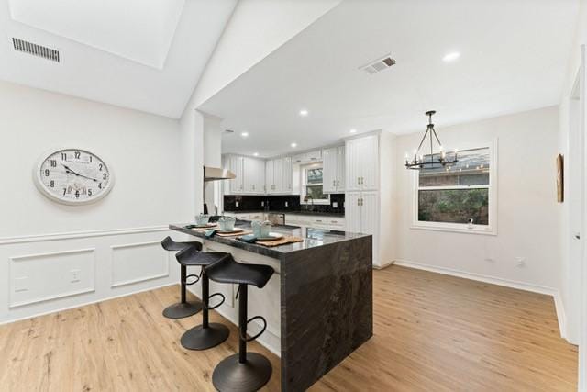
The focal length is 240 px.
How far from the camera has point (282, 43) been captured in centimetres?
189

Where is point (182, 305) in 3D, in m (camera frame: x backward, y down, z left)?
(-2.87, 1.29, 1.32)

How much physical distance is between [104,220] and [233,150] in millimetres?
3176

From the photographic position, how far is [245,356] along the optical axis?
1839 mm

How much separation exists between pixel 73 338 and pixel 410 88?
4.17 metres

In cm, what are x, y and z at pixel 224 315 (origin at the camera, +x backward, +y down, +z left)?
(-266, 131, 76)

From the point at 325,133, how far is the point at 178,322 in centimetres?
356

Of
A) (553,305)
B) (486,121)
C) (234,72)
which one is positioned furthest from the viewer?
(486,121)

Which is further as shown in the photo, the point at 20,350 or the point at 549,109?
the point at 549,109

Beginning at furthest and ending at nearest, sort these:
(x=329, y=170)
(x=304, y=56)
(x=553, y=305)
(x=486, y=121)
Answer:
(x=329, y=170) → (x=486, y=121) → (x=553, y=305) → (x=304, y=56)

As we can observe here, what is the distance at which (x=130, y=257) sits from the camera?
10.9 feet

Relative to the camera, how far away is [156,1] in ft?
8.43

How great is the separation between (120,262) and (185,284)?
3.94 feet

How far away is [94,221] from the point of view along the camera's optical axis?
10.1ft

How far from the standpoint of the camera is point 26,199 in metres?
2.66

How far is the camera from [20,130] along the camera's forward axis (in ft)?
8.66

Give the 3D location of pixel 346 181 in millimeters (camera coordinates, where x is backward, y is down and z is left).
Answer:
(-4789, -290, -1041)

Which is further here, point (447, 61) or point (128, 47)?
point (128, 47)

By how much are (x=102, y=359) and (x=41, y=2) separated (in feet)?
10.3

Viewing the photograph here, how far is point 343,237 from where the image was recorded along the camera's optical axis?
210 cm

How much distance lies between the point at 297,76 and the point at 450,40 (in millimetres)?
1263

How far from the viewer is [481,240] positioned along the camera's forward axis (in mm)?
3777
